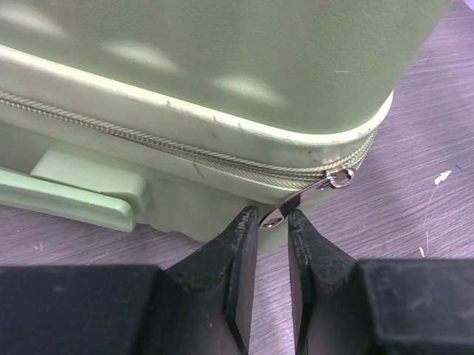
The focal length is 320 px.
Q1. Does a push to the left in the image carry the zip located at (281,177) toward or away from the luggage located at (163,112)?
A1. Toward

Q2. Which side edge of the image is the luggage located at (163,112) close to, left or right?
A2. Left

